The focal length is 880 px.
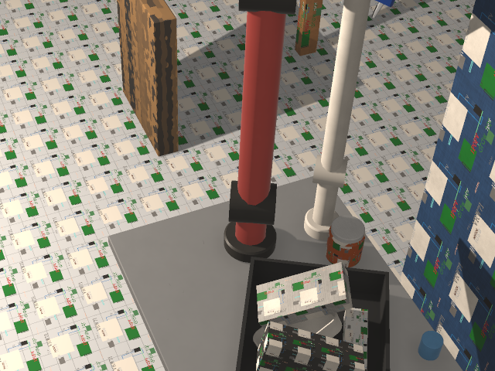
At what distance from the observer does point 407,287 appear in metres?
2.727

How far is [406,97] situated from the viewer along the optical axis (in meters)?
3.587

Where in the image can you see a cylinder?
(430,345)

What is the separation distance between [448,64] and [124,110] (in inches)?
54.87

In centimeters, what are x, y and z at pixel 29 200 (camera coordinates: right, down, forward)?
(-76.8, 5.3, 308.5)

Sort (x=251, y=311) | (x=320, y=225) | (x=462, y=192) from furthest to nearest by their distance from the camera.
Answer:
(x=462, y=192)
(x=320, y=225)
(x=251, y=311)

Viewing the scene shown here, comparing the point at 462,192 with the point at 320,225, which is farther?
the point at 462,192

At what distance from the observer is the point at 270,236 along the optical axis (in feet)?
6.583

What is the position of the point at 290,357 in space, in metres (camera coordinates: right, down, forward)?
(0.080, 0.322, 1.643)

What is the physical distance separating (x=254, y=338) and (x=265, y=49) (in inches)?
23.51

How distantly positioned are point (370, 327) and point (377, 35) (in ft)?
7.369

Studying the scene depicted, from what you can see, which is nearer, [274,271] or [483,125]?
[274,271]

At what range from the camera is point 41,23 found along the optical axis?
12.571 ft

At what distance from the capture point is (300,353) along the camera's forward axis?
163.8cm

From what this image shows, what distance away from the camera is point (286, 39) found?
12.571ft

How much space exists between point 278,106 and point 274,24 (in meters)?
1.946

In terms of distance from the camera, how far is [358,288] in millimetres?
1936

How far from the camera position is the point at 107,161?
324.1 centimetres
